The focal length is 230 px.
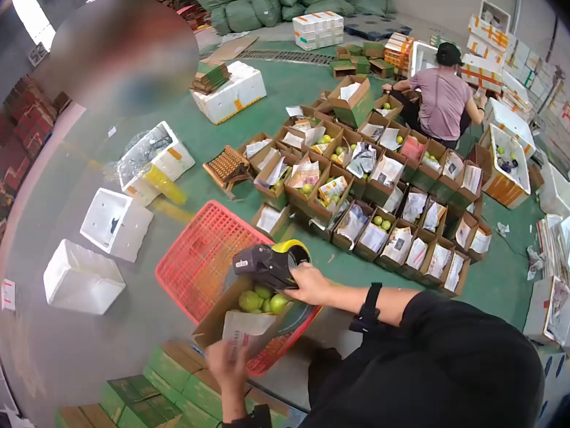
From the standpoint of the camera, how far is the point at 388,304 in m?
0.34

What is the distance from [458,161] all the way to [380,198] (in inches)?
23.52

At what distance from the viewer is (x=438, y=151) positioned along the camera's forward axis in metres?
1.06

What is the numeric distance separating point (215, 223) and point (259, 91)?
5.634 feet

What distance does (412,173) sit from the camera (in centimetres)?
116.3

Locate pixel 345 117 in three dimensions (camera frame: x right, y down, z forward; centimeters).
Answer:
(36.1, -56.8, 121.4)

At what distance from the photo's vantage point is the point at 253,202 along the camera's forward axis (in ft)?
5.36

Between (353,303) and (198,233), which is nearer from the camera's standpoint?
(353,303)

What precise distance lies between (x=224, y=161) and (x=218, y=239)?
84.2cm

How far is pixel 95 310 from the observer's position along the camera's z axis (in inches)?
50.55

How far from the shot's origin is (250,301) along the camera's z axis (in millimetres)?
548

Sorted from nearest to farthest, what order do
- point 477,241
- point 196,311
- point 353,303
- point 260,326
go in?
point 353,303, point 260,326, point 196,311, point 477,241

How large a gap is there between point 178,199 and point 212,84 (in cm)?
100.6

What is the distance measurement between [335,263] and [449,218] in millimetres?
883

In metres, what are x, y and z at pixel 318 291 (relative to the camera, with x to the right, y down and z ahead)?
(0.066, 0.149, 0.415)

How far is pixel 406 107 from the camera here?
1.46 m

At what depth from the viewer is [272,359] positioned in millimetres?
601

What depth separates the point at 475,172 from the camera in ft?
3.13

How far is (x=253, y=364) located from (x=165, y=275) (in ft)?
1.52

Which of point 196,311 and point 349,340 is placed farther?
point 349,340

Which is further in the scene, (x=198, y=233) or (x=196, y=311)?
(x=198, y=233)

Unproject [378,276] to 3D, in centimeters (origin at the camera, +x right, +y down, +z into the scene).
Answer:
(59.3, 38.9, 129.2)

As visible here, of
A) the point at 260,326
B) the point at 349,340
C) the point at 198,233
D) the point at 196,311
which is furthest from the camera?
the point at 349,340
